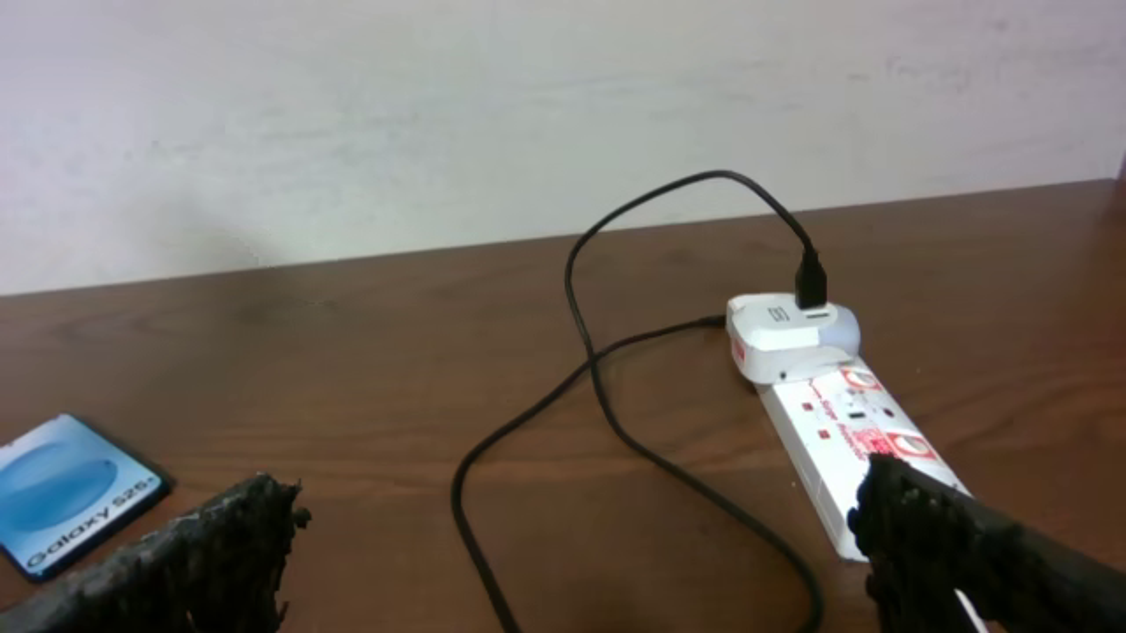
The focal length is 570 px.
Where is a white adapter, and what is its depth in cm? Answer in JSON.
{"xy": [792, 341], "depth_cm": 31.9}
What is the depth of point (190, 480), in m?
0.360
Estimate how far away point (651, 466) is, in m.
0.323
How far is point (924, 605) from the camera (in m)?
0.082
